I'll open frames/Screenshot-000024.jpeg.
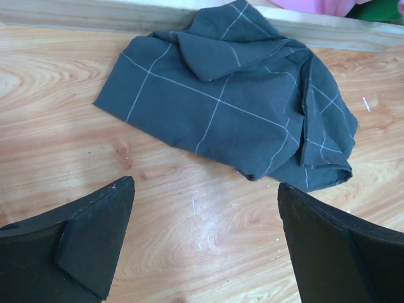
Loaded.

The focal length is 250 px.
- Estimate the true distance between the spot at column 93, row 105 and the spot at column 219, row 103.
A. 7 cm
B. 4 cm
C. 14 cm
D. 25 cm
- C
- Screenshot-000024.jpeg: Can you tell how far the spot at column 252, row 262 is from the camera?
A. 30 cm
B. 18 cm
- A
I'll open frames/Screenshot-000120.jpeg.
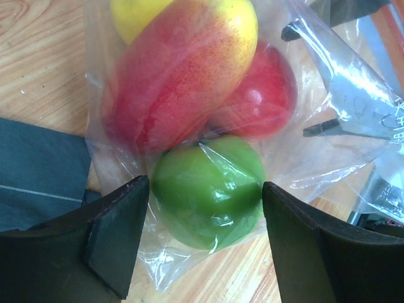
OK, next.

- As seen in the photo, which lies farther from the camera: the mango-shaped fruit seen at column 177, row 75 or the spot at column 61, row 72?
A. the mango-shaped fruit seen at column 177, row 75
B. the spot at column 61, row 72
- B
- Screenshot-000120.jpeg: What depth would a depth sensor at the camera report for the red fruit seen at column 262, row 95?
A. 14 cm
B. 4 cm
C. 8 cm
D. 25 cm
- A
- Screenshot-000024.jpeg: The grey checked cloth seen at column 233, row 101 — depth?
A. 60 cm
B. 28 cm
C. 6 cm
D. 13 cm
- B
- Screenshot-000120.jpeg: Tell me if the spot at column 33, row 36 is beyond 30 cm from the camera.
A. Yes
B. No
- B
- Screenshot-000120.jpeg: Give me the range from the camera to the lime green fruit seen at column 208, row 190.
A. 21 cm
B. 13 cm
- B
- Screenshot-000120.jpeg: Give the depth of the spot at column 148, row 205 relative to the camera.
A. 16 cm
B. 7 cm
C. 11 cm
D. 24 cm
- A
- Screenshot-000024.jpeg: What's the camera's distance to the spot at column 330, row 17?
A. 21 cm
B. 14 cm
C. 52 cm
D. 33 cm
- D
